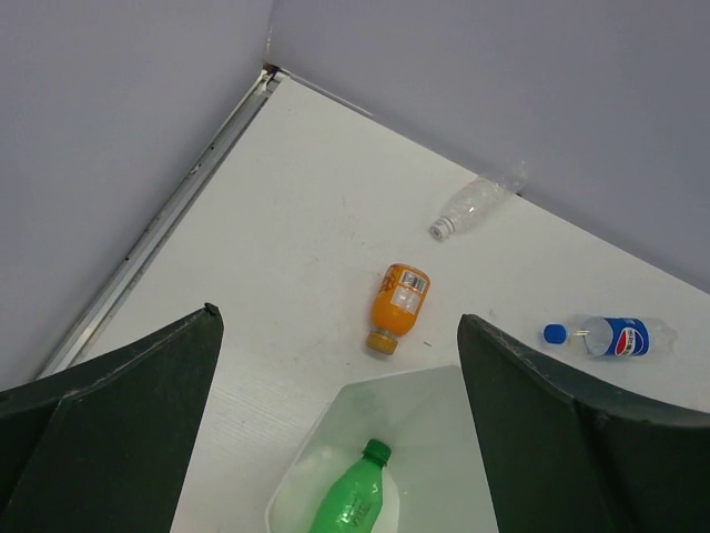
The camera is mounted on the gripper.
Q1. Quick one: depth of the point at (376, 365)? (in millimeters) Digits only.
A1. 596

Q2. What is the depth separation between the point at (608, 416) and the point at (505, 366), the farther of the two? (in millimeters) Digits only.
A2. 39

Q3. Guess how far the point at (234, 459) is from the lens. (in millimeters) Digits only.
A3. 501

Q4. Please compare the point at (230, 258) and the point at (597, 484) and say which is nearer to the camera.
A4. point at (597, 484)

